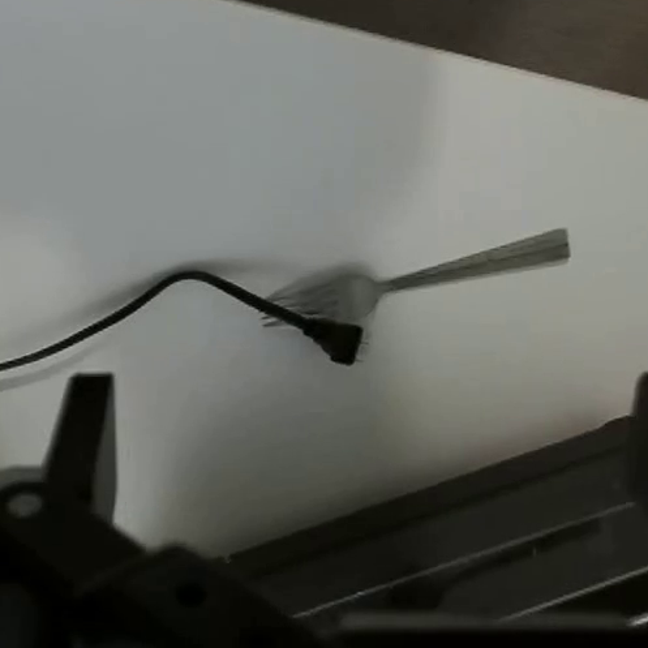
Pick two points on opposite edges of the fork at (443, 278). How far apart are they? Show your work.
Actual size ~ 18.7 cm
Edge pixels: (286, 306), (568, 256)
Apparent size = sqrt((568 - 286)**2 + (306 - 256)**2) = 286 px
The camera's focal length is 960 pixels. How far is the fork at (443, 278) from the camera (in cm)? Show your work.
Distance = focal length * actual size / apparent size = 960 * 18.7 / 286 = 62.8 cm
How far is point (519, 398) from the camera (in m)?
0.638
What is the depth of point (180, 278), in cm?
58.6
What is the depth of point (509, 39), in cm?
141.2
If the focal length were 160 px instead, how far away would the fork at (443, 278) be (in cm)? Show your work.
Distance = focal length * actual size / apparent size = 160 * 18.7 / 286 = 10.5 cm
